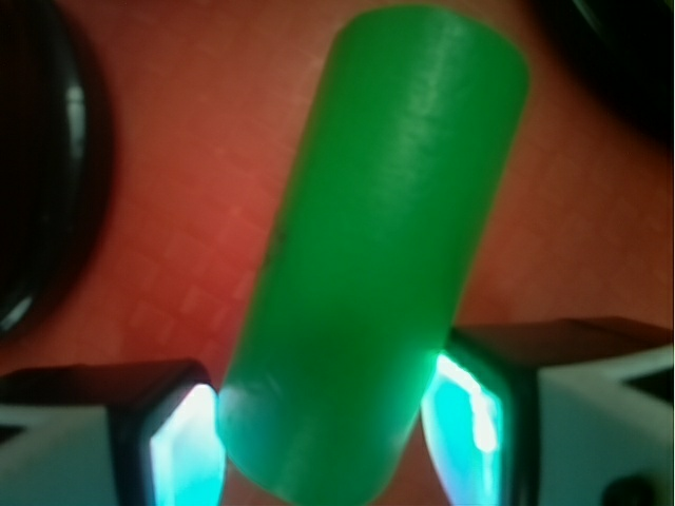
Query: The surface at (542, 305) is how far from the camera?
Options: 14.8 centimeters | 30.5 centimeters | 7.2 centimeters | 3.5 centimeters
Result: 7.2 centimeters
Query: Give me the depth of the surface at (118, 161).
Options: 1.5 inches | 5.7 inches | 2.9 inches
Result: 2.9 inches
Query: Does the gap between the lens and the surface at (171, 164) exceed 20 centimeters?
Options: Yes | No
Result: No
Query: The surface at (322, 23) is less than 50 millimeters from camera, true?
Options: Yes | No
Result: No
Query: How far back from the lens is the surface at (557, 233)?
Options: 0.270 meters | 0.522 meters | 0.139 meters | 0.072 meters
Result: 0.072 meters
